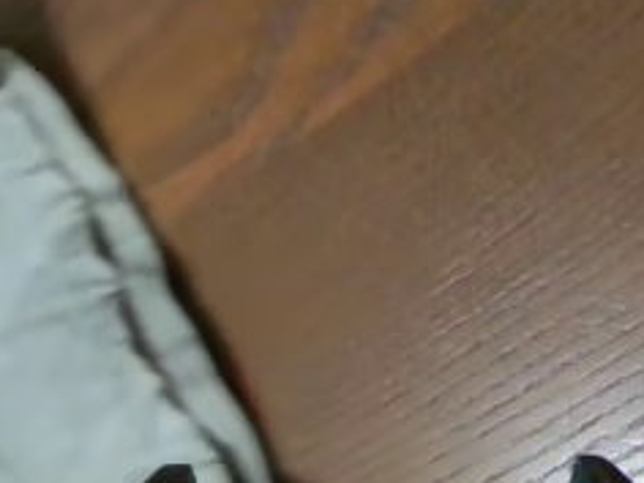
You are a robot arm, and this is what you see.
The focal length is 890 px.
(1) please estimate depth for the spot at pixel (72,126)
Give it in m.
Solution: 0.280 meters
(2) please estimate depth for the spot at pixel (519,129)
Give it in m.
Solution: 0.223 meters
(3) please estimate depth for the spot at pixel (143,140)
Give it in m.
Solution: 0.272 meters
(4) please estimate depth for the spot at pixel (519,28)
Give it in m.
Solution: 0.219 meters
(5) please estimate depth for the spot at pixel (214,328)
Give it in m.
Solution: 0.274 meters
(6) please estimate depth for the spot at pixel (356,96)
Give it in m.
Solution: 0.240 meters
